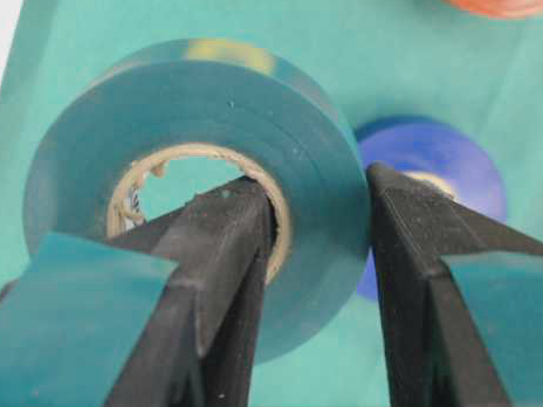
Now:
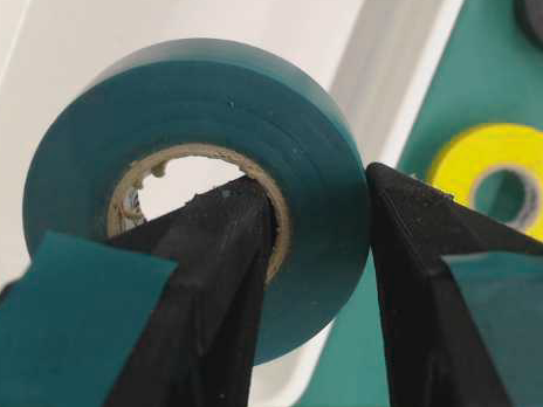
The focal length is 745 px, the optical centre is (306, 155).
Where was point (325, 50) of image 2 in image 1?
out of view
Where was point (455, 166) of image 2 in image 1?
out of view
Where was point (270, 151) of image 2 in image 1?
moved
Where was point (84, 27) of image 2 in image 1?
out of view
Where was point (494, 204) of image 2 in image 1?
out of view
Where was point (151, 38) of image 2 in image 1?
out of view
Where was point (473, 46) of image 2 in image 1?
out of view
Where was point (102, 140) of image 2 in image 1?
moved
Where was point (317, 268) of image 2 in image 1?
moved
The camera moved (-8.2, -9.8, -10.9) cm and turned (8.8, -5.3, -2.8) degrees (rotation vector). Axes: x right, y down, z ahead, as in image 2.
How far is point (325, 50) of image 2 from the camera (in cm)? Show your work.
Match in image 1: out of view, so can't triangulate
Depth ≈ 38.3 cm
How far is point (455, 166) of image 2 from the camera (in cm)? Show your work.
Match in image 1: out of view, so can't triangulate
Depth ≈ 37.2 cm
